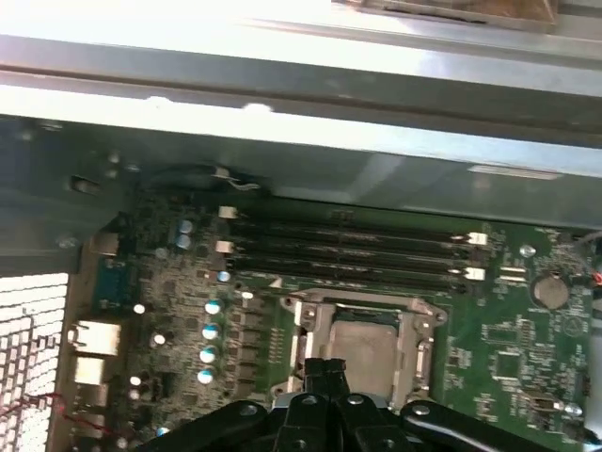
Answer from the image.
farthest of the point at column 351, row 324 and the point at column 105, row 209 = the point at column 351, row 324
point-to-point distance the white clips at column 475, row 272–the point at column 398, row 191 = 7.2 cm
distance camera to the white clips at column 475, row 272 = 21.5 cm
